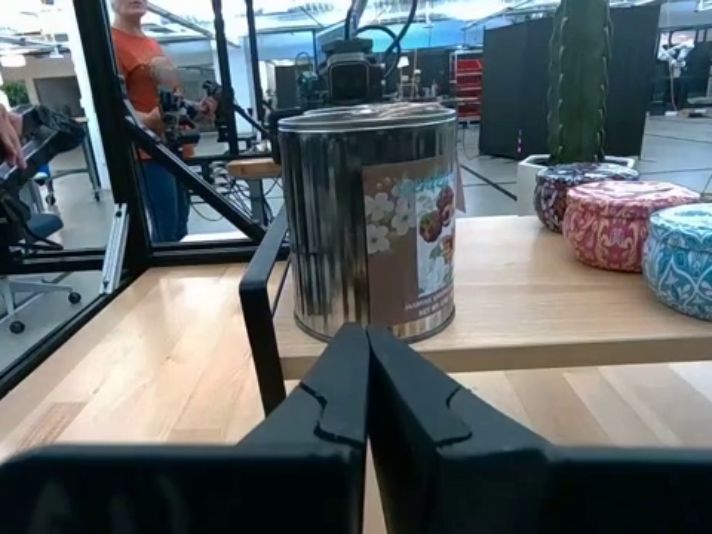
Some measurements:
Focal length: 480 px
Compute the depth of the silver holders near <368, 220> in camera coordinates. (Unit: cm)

17.7 cm

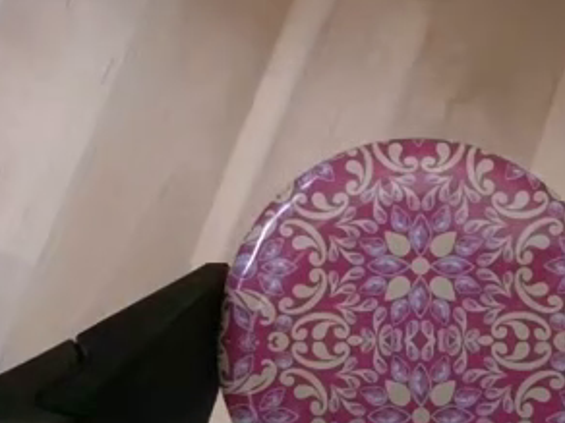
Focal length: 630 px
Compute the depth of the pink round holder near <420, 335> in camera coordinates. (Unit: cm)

9.3 cm

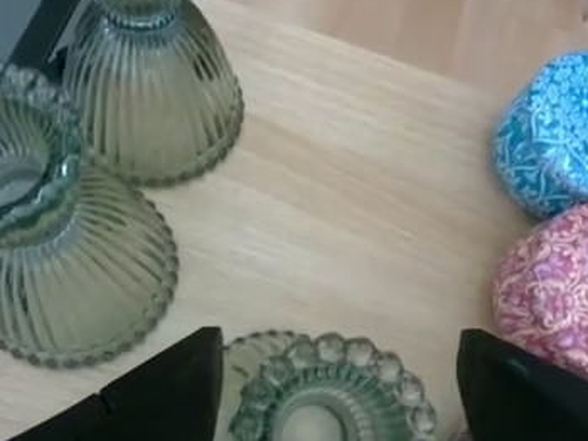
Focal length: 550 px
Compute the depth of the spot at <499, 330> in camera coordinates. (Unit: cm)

19.5 cm

